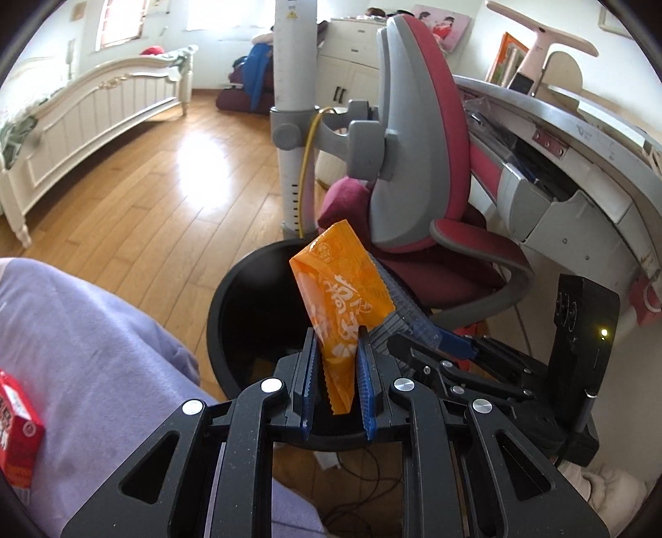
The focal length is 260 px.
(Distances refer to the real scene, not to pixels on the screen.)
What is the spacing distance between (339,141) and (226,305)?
282 millimetres

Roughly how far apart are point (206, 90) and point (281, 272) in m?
3.296

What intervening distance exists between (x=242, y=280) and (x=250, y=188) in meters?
1.003

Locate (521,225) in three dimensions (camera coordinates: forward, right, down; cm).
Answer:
(17.7, 16.5, -4.4)

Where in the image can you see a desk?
[579,137]

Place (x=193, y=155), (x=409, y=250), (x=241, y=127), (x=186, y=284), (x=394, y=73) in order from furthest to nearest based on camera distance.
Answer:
(x=241, y=127)
(x=193, y=155)
(x=186, y=284)
(x=409, y=250)
(x=394, y=73)

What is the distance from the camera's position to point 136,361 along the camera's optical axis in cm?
10.5

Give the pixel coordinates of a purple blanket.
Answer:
(95, 347)

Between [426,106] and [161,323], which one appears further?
[161,323]

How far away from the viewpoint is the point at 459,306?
1.347 ft

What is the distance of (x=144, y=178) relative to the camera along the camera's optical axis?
3.382 feet

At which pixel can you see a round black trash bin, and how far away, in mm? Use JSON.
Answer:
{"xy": [232, 306], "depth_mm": 282}

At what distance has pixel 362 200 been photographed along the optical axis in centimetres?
46.5

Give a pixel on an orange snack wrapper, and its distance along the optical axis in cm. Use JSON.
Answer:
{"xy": [341, 291], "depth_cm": 11.9}

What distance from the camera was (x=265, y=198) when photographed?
3.714ft

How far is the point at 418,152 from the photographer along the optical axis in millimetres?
283

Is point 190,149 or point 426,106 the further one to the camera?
point 190,149

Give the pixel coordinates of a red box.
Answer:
(16, 434)

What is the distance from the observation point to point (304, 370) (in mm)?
89

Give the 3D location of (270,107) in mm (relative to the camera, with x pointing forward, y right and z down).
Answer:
(1895, -558, -1511)

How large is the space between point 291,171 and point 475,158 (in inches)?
13.46

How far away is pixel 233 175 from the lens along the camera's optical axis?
3.951ft
